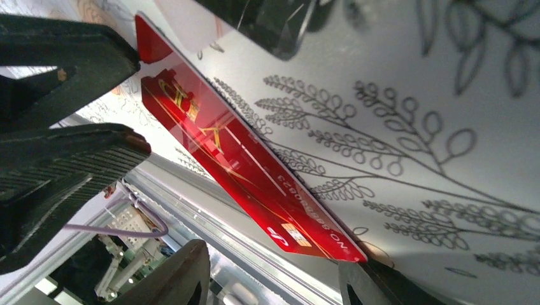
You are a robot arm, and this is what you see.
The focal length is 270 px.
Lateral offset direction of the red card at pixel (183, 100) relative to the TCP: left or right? Pretty sure it's left.
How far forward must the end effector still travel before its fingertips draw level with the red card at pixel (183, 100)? About 0.2 inches along the axis.
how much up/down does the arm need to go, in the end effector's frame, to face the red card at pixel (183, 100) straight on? Nudge it 2.1 inches up.
